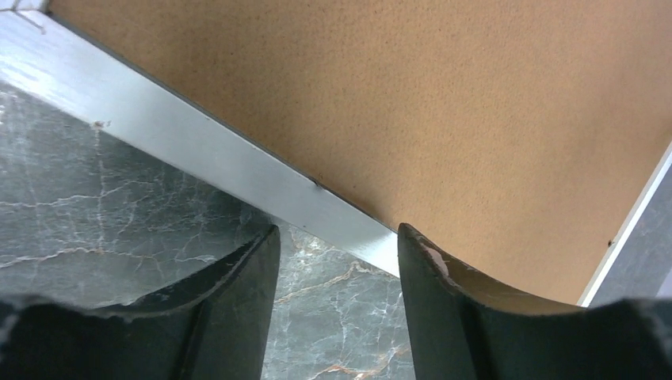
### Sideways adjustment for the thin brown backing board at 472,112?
7.1 centimeters right.

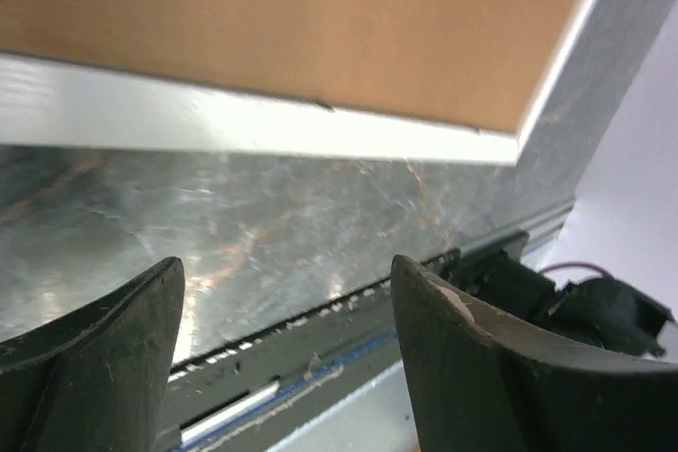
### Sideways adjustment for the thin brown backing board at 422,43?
6.6 centimeters right.

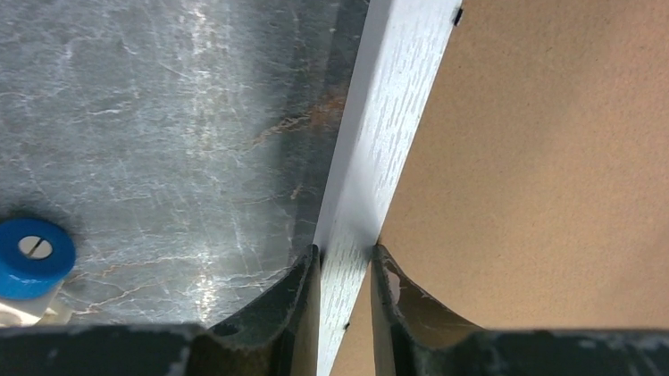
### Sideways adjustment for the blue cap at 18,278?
10.8 centimeters left.

